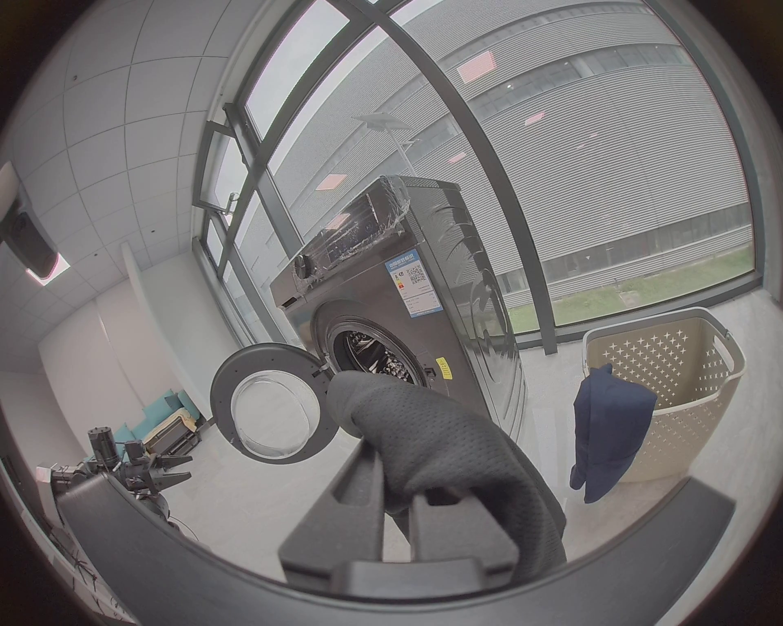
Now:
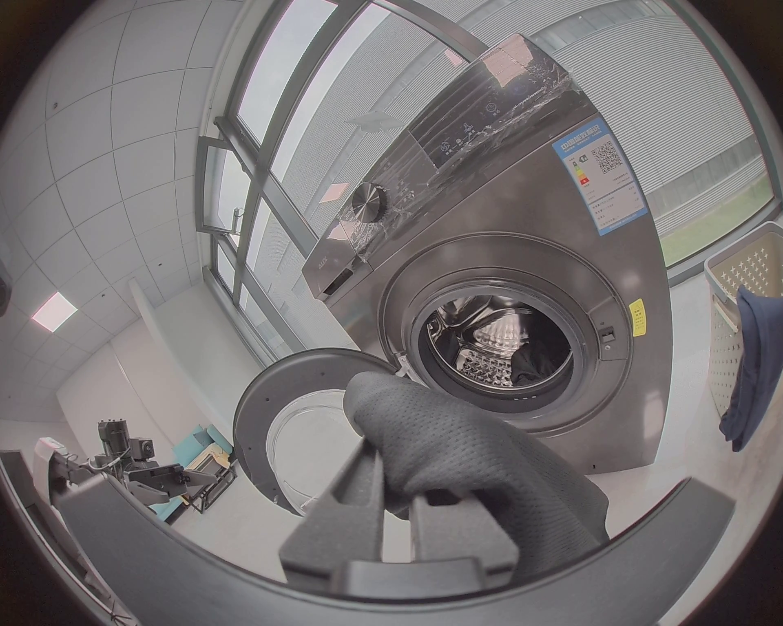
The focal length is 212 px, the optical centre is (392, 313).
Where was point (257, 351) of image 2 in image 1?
[233, 324]
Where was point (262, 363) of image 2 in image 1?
[237, 337]
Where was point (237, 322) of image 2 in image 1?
[218, 294]
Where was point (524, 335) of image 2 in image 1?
hidden
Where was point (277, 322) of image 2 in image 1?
[255, 301]
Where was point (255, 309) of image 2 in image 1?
[236, 284]
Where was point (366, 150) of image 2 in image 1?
[348, 169]
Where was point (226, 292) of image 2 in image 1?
[212, 265]
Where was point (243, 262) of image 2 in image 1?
[232, 240]
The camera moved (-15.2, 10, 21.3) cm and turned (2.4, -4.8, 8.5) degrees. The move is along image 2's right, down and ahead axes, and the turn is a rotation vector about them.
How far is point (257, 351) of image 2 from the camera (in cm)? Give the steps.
Match in image 1: (233, 324)
Lens distortion: too large to triangulate
Depth by eye ≈ 327.0 cm
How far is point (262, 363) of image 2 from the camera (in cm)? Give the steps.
Match in image 1: (237, 337)
Lens distortion: too large to triangulate
Depth by eye ≈ 331.8 cm
